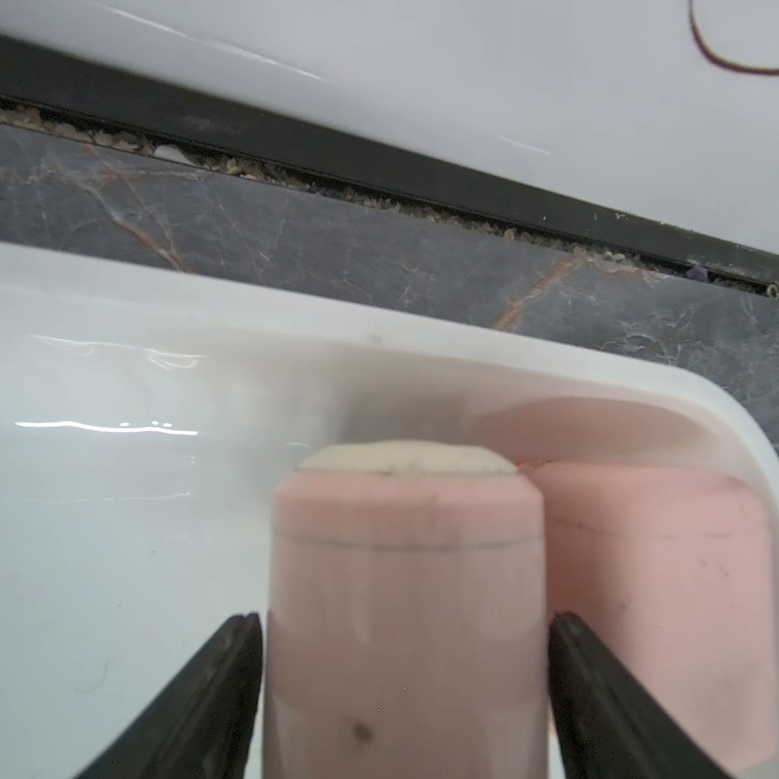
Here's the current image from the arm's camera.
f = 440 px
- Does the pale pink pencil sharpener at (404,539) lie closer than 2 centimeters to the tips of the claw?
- no
